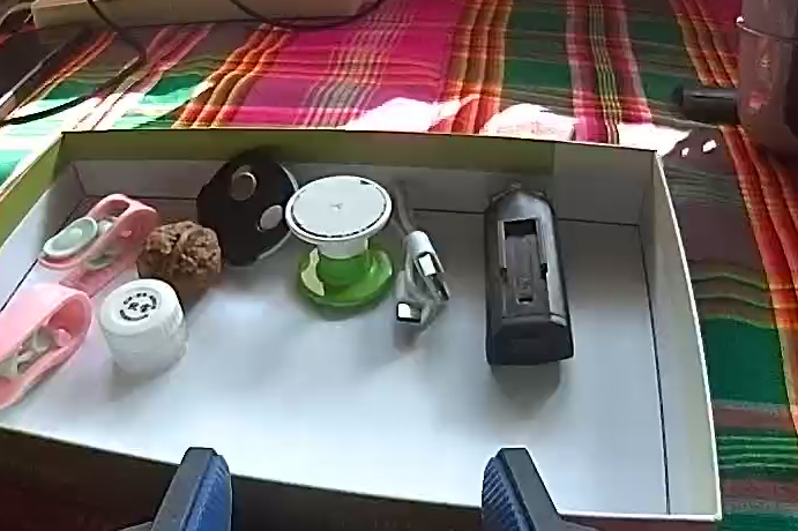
> Would the gripper, opening to 2.2 inches, be too small for the white cap near (144,321)? Answer yes or no.
No.
> To be centred horizontally in the shot, must the brown walnut move to the right or to the left?
Right.
> Does the shallow white box near (685,346) need to move down or up in the image so that it reaches the green-and-white spool?
Up.
> If the robot picked up the white cap near (144,321), which horizontal direction would it need to carry it to reach the black case near (523,277)?
Right.
> With respect to the shallow white box near (685,346), what is the relative position of the USB plug near (422,277) along the camera's left/right, up/down and forward/back axes?
Left: 2.7 inches, up: 0.8 inches and forward: 1.7 inches.
> Estimate the width of the black case near (523,277): is it above 0.4 inches? Answer yes or no.
Yes.
